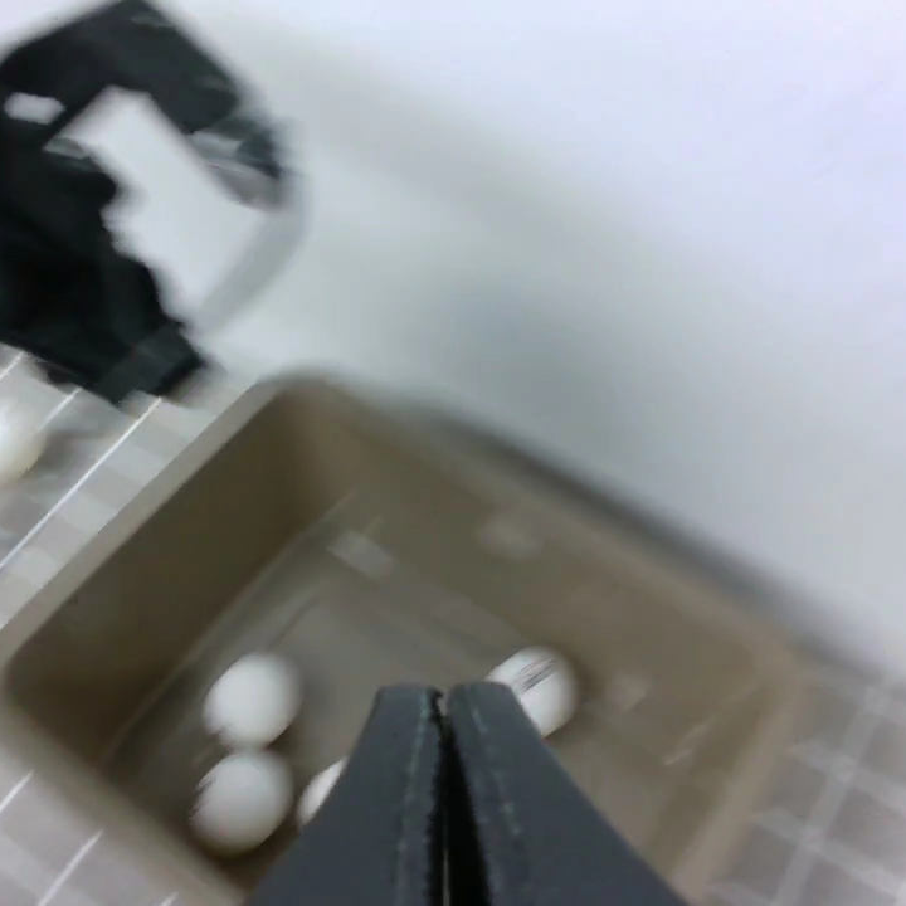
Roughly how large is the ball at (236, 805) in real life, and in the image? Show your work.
Real span ≈ 5.2 cm
Edge pixels: (201, 841), (282, 760)
Span in the image = √((282 - 201)² + (841 - 760)²) = 115 px
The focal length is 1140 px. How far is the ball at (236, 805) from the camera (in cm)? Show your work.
Distance from the camera = focal length · real span / span in the image = 1140 · 5.2 / 115 = 51.5 cm
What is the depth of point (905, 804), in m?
0.55
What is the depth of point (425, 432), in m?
0.56
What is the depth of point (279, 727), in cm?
56.7
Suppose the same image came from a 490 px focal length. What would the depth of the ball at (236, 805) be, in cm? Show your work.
Distance from the camera = focal length · real span / span in the image = 490 · 5.2 / 115 = 22.2 cm
